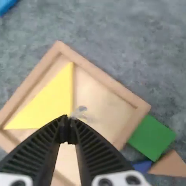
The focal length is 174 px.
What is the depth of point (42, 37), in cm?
20.9
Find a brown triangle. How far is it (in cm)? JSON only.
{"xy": [171, 166], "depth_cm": 17.1}
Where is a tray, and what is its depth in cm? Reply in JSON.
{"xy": [21, 90], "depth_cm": 19.6}
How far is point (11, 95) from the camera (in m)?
0.20
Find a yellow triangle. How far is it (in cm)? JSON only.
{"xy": [47, 102], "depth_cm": 19.4}
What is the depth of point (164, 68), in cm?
18.8
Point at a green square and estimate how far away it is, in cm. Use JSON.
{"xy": [150, 136], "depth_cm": 17.8}
